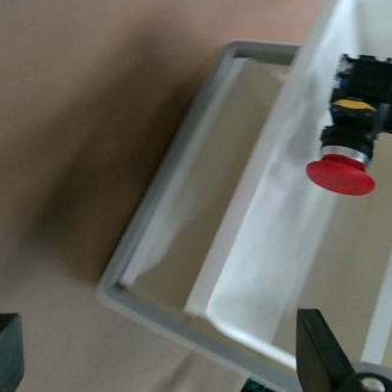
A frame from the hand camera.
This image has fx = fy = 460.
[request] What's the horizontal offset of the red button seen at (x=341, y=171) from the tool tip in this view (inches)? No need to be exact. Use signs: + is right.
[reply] 4
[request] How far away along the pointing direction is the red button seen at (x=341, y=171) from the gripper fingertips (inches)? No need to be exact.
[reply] 4
